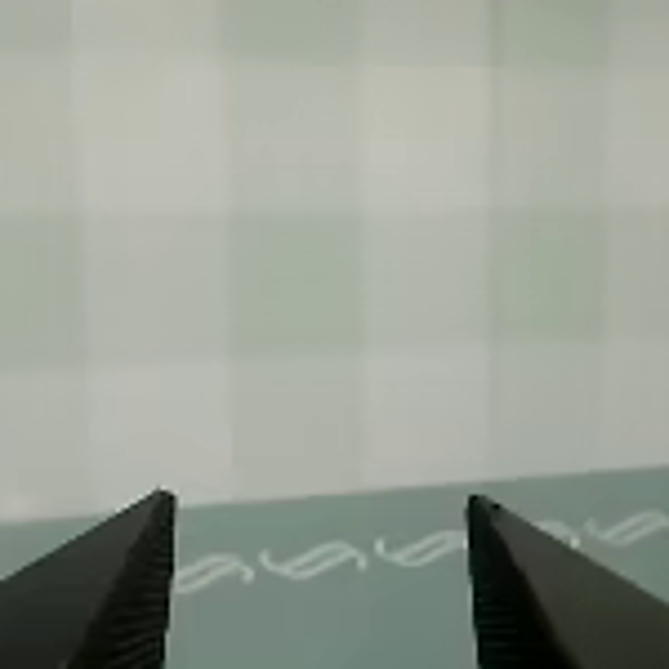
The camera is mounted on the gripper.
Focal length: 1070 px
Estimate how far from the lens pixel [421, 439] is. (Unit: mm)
Maybe 320 mm.
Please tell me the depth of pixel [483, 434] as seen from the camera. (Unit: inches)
I'd say 12.8 in.
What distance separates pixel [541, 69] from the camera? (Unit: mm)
Estimated at 320 mm.
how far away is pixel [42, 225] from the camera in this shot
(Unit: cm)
28.6 cm from the camera.
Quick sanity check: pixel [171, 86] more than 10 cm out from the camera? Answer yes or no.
Yes.
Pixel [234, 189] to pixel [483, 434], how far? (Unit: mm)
My estimate is 105 mm.
